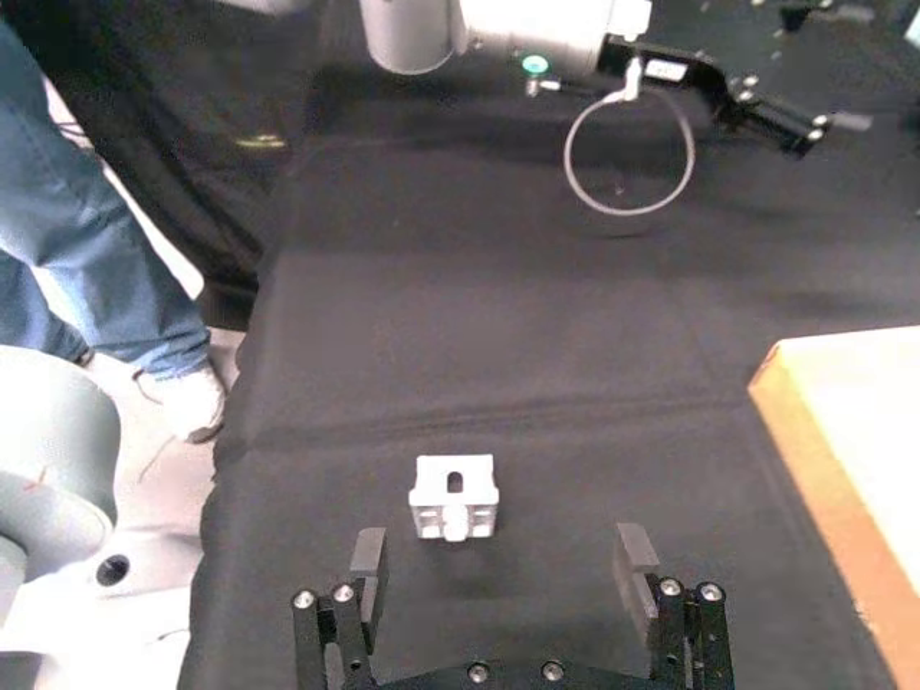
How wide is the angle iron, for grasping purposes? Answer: 0.035 metres
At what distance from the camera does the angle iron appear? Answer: 0.226 metres
